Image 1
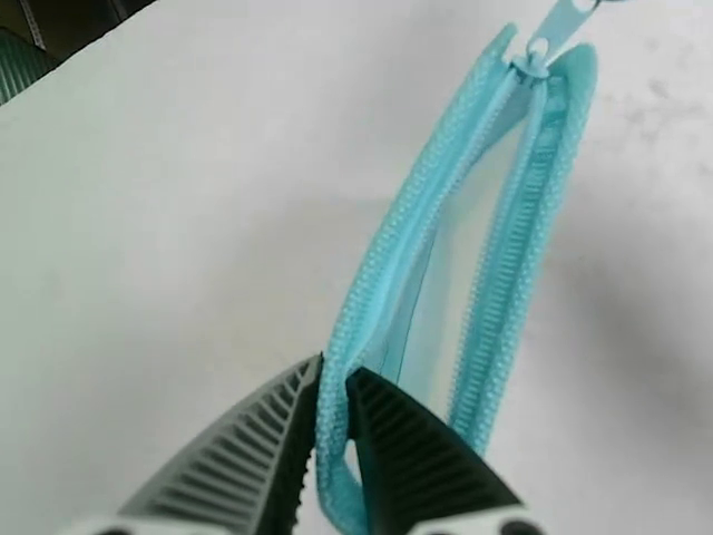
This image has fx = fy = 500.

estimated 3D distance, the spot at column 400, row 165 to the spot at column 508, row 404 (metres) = 0.159
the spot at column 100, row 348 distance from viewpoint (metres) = 0.361
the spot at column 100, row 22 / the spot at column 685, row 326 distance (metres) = 1.530
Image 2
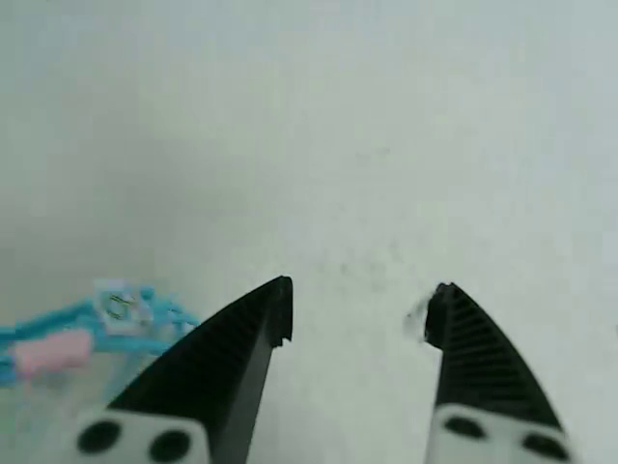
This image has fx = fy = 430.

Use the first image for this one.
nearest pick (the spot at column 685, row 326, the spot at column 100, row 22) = spot at column 685, row 326
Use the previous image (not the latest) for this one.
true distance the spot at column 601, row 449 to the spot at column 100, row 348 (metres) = 0.330
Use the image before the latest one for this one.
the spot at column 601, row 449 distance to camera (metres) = 0.278
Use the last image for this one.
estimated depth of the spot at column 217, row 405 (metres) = 0.086
